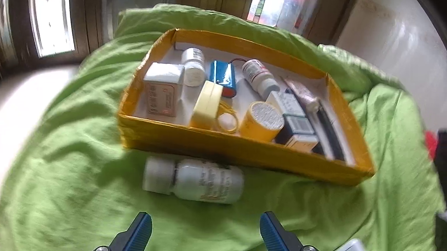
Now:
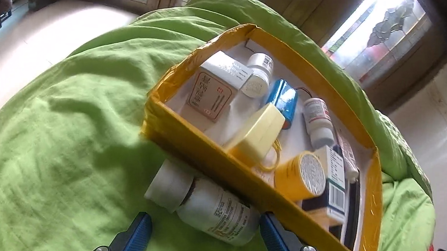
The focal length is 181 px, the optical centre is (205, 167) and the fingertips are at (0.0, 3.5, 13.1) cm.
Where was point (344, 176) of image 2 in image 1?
[302, 107]
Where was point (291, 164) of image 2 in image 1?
[246, 117]
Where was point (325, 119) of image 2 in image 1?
[263, 72]
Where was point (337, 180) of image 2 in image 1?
[294, 112]
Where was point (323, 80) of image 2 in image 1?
[253, 44]
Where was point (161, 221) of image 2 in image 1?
[166, 203]
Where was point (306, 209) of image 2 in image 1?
[282, 143]
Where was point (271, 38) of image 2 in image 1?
[193, 32]
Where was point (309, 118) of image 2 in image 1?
[250, 78]
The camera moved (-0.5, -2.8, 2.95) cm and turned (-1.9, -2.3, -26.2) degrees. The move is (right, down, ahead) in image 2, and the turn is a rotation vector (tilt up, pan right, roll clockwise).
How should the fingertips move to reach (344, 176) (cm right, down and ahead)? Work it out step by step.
Match in image 1: (302, 107)
Lens distortion: too large to triangulate
Depth ≈ 19.9 cm
Right of the camera ≈ 19.7 cm
Down from the camera ≈ 1.3 cm
Offset = (right, down, depth) - fingertips = (19.7, 1.3, 19.9) - (0.0, 3.5, 13.1) = (19.7, -2.2, 6.8) cm
Between the fingers? no
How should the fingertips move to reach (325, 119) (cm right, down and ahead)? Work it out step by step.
Match in image 1: (263, 72)
Lens distortion: large, but it has little effect on this depth
With the camera's turn undone = (263, 72) rotated by (1.9, 2.3, 26.2) degrees = (311, 101)
Parallax in y = 101 - 119 = -18 px
Pixels from centre = 101 - 167 = -66 px
Depth = (focal length * move down - pixels from centre * move ahead) / parallax = (181 * (-2.8) - (-66) * 2.95) / (-18) = (-506.8 - (-194.7)) / (-18) = -312.1 / (-18) = 17.3 cm
Right of the camera ≈ 14.2 cm
Down from the camera ≈ -5.7 cm
Offset = (right, down, depth) - fingertips = (14.2, -5.7, 17.3) - (0.0, 3.5, 13.1) = (14.2, -9.2, 4.2) cm
Between the fingers? no
